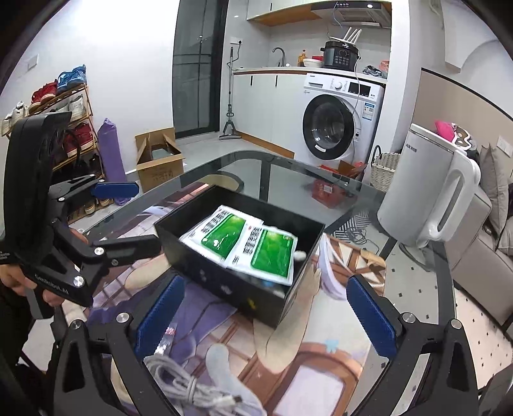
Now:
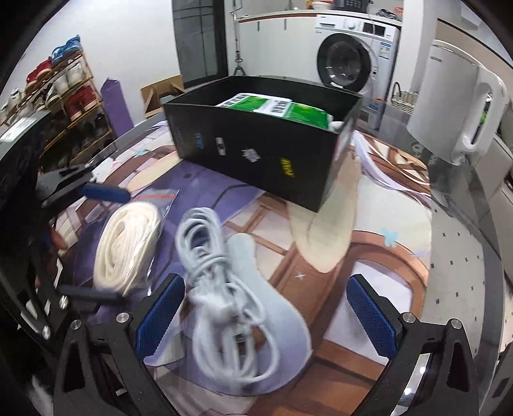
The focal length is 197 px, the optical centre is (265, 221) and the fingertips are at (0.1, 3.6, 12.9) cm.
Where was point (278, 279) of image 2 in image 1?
[244, 376]
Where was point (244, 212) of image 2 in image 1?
[221, 326]
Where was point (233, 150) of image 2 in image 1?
[212, 279]
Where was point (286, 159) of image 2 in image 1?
[251, 300]
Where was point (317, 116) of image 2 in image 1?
[281, 254]
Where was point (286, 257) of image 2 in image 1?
[249, 363]
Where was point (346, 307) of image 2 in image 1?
[291, 392]
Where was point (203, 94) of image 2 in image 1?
[187, 210]
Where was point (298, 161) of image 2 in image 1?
[259, 302]
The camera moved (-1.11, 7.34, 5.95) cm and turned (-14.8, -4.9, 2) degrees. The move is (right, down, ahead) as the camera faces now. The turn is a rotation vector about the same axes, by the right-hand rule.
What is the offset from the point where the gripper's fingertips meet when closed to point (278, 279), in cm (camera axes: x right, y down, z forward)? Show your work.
In image 1: (244, 376)
Lens distortion: too large to triangulate
Depth: about 12.7 cm
Right of the camera: about 0.9 cm
Down from the camera: about 3.9 cm
From the fingertips = (right, down, depth) - fingertips = (0.9, 3.9, 12.7) - (0.1, 3.6, 12.9) = (0.8, 0.3, -0.2) cm
Between the fingers? yes
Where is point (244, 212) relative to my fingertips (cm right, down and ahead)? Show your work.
In image 1: (221, 326)
Lens distortion: too large to triangulate
Depth: about 16.2 cm
Right of the camera = (x - centre x) * depth / focal length = (244 - 265) * 16.2 / 197 = -1.7 cm
Down from the camera = (y - centre y) * depth / focal length = (212 - 221) * 16.2 / 197 = -0.7 cm
From the fingertips = (right, down, depth) - fingertips = (-1.7, -0.7, 16.2) - (0.1, 3.6, 12.9) = (-1.8, -4.3, 3.3) cm
Between the fingers? no
